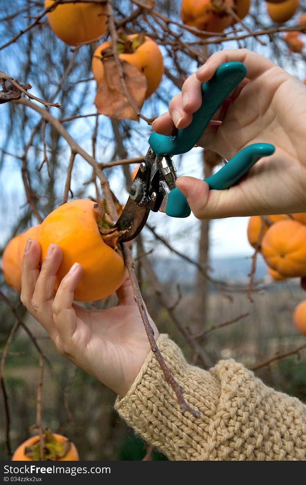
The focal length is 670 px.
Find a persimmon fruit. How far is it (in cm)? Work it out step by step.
Pixel: (83, 248)
Edges: (59, 205), (110, 294)
Apparent size = √((110 − 59)² + (294 − 205)²) = 103 px
Physical size ≈ 8.5 cm
Depth = focal length × physical size ÷ apparent size = 670 × 8.5 ÷ 103 = 55.3 cm
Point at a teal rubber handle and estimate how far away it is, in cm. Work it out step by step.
Pixel: (221, 177)
Edges: (166, 213), (272, 145)
Apparent size = √((272 − 166)² + (213 − 145)²) = 126 px
Physical size ≈ 9.1 cm
Depth = focal length × physical size ÷ apparent size = 670 × 9.1 ÷ 126 = 48.4 cm
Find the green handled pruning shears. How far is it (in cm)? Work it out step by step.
Pixel: (164, 168)
Edges: (120, 239), (245, 67)
Apparent size = √((245 − 120)² + (239 − 67)²) = 213 px
Physical size ≈ 16.7 cm
Depth = focal length × physical size ÷ apparent size = 670 × 16.7 ÷ 213 = 52.5 cm
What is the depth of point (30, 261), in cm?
54.8
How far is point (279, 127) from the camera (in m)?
0.51
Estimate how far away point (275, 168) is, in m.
0.49
